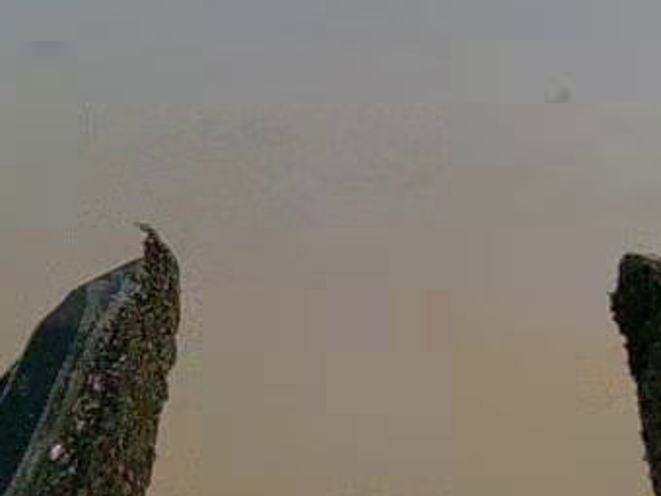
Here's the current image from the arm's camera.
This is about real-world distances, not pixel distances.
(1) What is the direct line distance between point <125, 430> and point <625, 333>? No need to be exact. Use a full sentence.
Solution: A straight line from point <125, 430> to point <625, 333> would be 0.07 metres long.
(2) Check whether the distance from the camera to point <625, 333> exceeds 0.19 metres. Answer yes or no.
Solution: No.
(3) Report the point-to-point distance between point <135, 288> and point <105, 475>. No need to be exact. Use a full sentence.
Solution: The real-world distance between point <135, 288> and point <105, 475> is approximately 0.02 metres.
